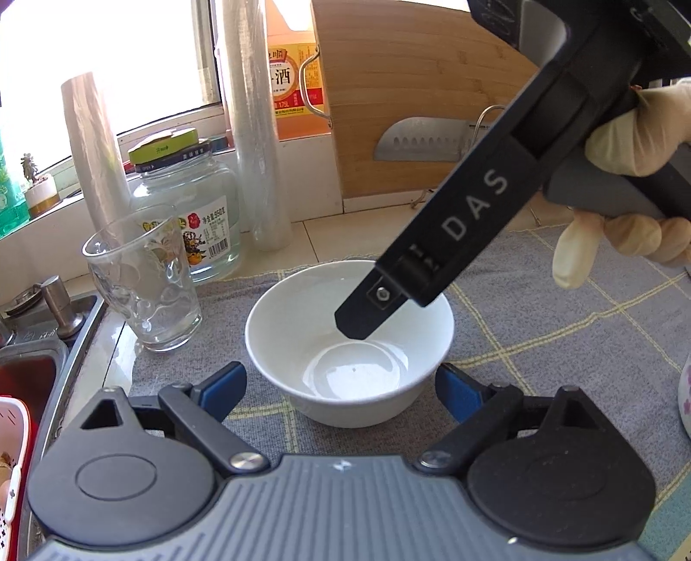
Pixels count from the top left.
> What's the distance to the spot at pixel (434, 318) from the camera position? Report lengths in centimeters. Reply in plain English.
It's roughly 16.3 cm from the lens.
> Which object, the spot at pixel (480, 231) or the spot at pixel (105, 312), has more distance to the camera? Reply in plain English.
The spot at pixel (105, 312) is further away.
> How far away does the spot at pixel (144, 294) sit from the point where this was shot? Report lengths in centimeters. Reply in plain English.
19.1 cm or so.
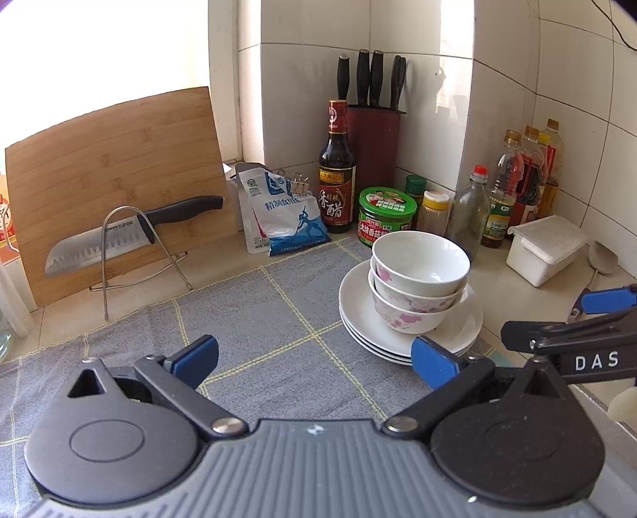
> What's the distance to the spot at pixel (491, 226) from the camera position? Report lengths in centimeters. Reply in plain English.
It's roughly 50.0 cm from the lens.
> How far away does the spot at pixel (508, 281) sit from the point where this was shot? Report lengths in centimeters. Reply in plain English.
44.0 cm or so.
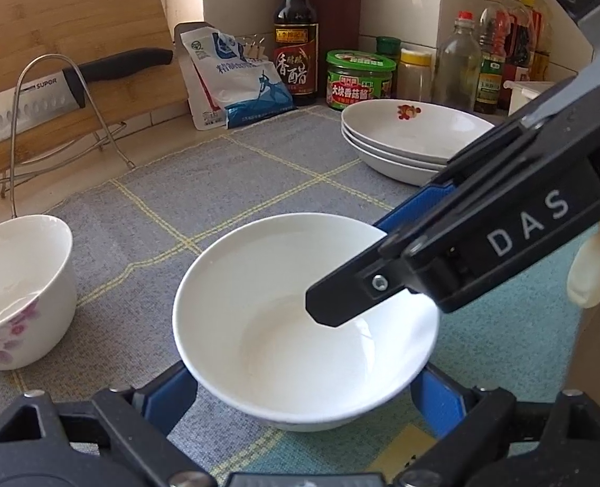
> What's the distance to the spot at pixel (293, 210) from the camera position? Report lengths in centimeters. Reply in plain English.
It's roughly 32.2 cm from the lens.
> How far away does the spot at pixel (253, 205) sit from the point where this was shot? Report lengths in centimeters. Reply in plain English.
33.0 cm or so.
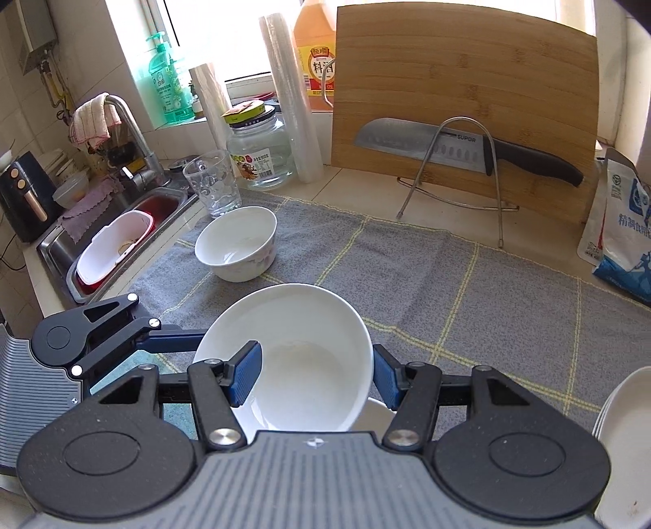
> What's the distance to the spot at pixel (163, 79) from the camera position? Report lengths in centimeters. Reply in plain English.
It's roughly 59.8 cm from the lens.
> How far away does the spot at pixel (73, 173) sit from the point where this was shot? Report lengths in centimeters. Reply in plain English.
91.1 cm or so.
